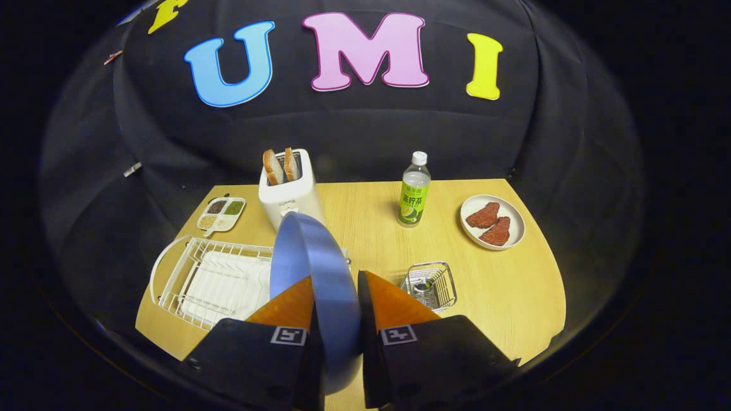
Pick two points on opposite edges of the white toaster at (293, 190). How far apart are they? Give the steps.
Real span ≈ 12.0 cm
Edge pixels: (259, 199), (315, 185)
Span in the image = √((315 − 259)² + (199 − 185)²) = 58 px
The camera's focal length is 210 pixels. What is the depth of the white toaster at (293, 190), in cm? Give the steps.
Distance = focal length × real span ÷ span in the image = 210 × 12.0 ÷ 58 = 43.4 cm
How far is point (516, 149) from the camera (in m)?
0.67
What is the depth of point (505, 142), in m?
0.65
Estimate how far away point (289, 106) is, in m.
0.56
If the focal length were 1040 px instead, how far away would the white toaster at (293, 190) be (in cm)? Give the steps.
Distance = focal length × real span ÷ span in the image = 1040 × 12.0 ÷ 58 = 215.2 cm
